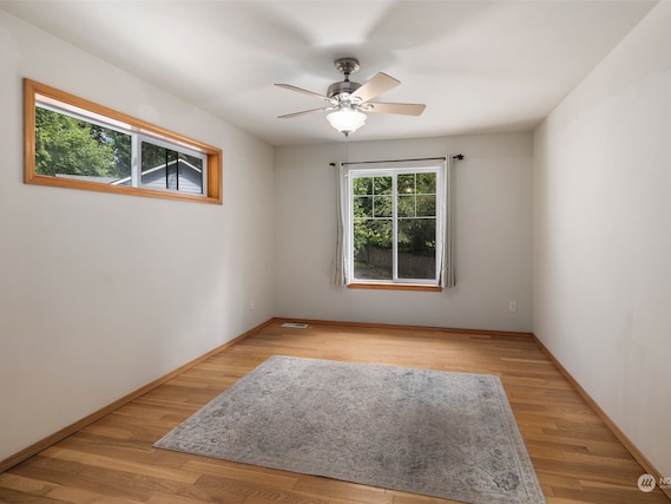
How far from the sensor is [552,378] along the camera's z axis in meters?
3.08

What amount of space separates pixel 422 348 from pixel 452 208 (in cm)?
179

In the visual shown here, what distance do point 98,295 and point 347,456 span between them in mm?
2001

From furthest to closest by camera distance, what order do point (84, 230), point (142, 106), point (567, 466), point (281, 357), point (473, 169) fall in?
point (473, 169), point (281, 357), point (142, 106), point (84, 230), point (567, 466)

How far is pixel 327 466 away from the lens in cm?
197

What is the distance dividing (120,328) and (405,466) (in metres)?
2.24

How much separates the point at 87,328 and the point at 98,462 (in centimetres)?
86

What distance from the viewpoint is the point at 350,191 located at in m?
4.94

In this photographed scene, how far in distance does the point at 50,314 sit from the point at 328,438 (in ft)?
6.17

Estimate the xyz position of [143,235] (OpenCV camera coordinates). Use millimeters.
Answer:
(-1544, -134, 2912)

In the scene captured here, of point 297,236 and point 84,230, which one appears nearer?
point 84,230

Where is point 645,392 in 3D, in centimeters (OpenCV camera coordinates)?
(172, 78, 190)

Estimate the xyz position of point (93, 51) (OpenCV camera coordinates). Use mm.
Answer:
(-1611, -1341, 2427)

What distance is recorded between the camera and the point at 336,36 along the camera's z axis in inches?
85.5

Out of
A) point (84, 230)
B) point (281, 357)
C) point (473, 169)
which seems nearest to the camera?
point (84, 230)

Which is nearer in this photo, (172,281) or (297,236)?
(172,281)

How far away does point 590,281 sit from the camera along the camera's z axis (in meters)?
2.63

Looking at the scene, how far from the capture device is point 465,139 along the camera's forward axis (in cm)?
445

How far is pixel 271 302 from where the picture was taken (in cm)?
519

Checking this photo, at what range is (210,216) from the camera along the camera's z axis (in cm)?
378

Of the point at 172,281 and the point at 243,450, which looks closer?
the point at 243,450

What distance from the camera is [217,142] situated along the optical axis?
3847 mm

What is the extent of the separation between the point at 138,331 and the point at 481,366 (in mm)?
3084
